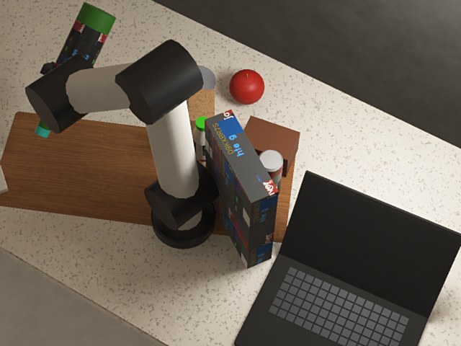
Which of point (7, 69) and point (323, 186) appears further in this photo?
point (7, 69)

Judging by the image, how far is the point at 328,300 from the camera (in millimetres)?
1905

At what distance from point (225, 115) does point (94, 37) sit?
372 millimetres

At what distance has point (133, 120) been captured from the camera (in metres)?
2.138

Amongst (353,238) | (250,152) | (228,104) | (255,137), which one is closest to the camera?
(250,152)

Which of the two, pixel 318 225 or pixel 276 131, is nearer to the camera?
pixel 318 225

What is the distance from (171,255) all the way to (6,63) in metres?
0.646

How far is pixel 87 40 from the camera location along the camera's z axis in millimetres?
1967

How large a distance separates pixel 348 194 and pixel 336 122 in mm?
335

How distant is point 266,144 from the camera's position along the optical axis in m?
2.020

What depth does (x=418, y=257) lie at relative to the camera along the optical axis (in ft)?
6.042

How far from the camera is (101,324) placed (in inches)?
99.45

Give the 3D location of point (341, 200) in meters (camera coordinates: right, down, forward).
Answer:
(0.222, 0.054, 1.854)

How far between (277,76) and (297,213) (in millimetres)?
436

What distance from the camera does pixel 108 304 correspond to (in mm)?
1910

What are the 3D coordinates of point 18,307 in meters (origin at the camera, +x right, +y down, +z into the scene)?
(-0.581, 0.368, 2.549)

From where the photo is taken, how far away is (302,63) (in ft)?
8.073
